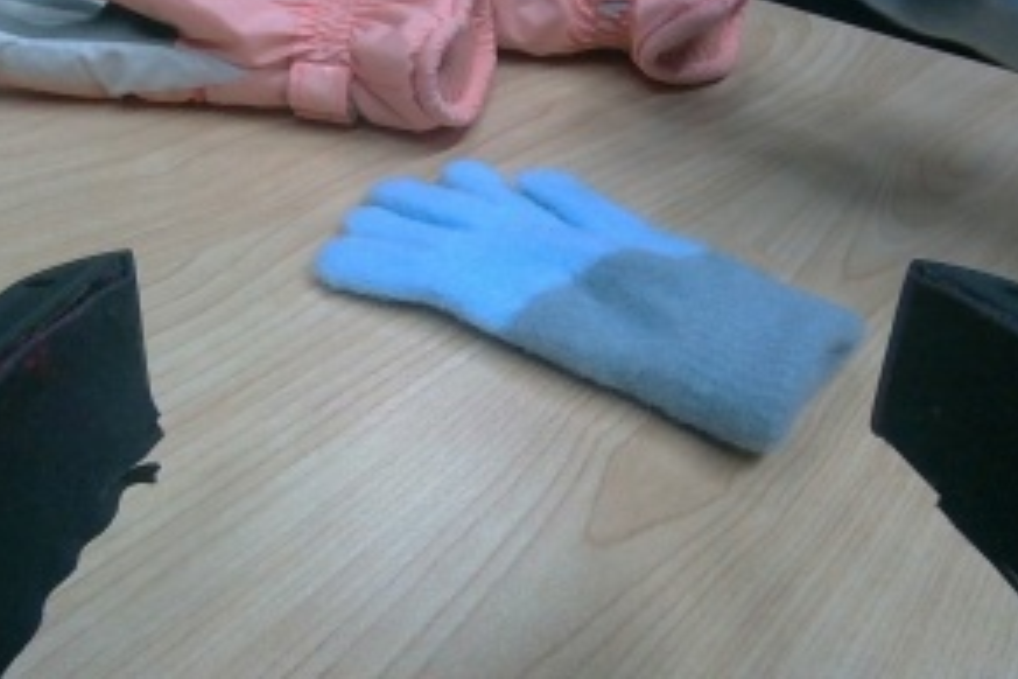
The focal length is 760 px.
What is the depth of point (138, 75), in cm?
27.2
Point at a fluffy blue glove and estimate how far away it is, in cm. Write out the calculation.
Pixel: (519, 253)
Opposite edges: (368, 198), (826, 379)
Apparent span = √((826 - 368)² + (379 - 198)²) = 492 px
True span ≈ 13.3 cm
Distance from the camera = focal length · true span / apparent span = 760 · 13.3 / 492 = 20.5 cm
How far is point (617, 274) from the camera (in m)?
0.19
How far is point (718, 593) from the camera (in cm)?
13.9
